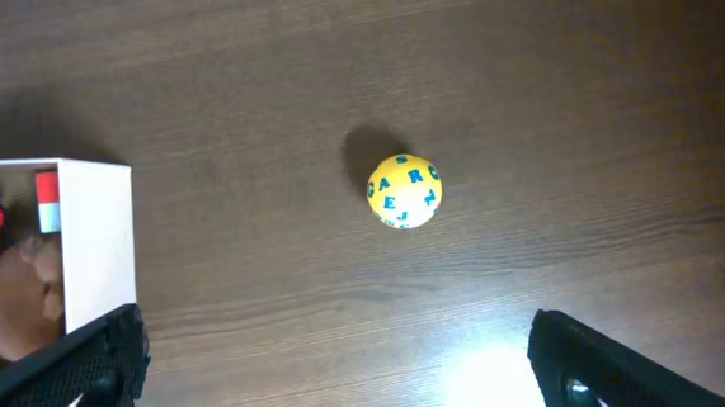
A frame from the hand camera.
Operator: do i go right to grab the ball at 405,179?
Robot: yes
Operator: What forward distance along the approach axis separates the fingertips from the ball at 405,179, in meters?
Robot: About 0.240 meters, forward only.
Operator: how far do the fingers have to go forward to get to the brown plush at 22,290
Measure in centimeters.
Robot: Around 18.4 centimeters to go.
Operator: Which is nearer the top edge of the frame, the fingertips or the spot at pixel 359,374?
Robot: The fingertips are nearer the top of the frame than the spot at pixel 359,374.
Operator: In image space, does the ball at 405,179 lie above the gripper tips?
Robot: Yes.
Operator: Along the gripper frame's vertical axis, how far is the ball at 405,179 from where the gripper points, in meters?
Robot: You'd move 0.073 meters down.
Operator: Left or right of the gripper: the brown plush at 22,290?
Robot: For the brown plush at 22,290, it's left.
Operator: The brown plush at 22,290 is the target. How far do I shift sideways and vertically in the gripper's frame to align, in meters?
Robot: Go 0.257 meters left and 0.146 meters down.
